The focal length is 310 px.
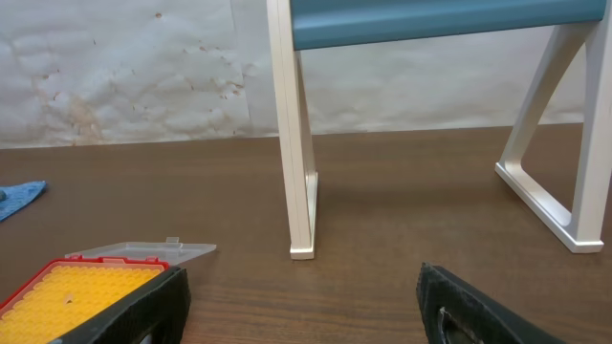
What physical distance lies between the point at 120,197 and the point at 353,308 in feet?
1.37

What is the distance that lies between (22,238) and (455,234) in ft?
1.89

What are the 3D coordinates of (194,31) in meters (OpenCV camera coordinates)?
(-0.204, -0.267, 0.581)

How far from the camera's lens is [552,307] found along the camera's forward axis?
267 mm

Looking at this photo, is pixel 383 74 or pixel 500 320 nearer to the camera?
pixel 500 320

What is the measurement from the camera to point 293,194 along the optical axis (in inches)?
12.76

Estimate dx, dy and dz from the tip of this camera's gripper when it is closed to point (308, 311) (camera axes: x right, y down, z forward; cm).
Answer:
(0.4, 9.3, 19.3)

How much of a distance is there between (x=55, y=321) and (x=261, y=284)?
16.9 cm

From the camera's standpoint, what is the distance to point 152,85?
64.1 centimetres

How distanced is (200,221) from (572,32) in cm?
46.6

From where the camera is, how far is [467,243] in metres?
0.34

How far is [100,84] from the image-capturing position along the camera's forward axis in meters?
0.66

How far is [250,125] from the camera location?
653 millimetres

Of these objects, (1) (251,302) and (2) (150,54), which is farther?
(2) (150,54)

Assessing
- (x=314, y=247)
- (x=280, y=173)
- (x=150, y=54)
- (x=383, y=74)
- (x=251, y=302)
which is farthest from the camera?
(x=150, y=54)

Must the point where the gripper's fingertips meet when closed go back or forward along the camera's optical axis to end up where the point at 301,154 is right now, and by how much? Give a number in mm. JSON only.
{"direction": "forward", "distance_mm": 211}

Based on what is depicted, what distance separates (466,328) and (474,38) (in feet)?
1.91

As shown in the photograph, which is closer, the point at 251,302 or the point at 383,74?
the point at 251,302

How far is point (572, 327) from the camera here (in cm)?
25.1

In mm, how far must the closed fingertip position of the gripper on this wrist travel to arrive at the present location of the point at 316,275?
239

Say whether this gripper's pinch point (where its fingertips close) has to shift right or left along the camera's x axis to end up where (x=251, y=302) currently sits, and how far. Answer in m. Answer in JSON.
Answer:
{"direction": "left", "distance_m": 0.051}

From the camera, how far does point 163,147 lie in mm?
671

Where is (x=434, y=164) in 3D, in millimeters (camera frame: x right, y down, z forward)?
(205, -15, 492)

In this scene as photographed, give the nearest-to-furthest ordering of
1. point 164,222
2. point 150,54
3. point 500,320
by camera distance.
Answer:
point 500,320
point 164,222
point 150,54

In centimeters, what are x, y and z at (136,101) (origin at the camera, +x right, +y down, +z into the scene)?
(-35.7, -15.4, 66.3)

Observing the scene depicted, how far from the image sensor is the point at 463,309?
0.08m

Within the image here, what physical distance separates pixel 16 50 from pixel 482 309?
900mm
